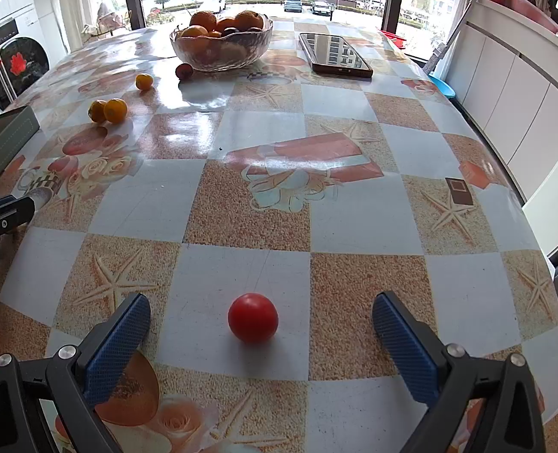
The surface at 116,392 to the surface at 305,151, how far? Use centimetres. Number only. -> 17.9
What distance is the surface at 286,342 from the camera at? Use centimetres. Number only. -> 10.5
How far is the surface at 218,440 to the surface at 286,342? Use centimetres. Number only. -> 5.2
Is the surface at 305,151 nearer the camera than the surface at 126,279 is? -> no
Tell me the distance from the viewpoint to the surface at 116,392. Use centimetres. Number only. -> 8.3
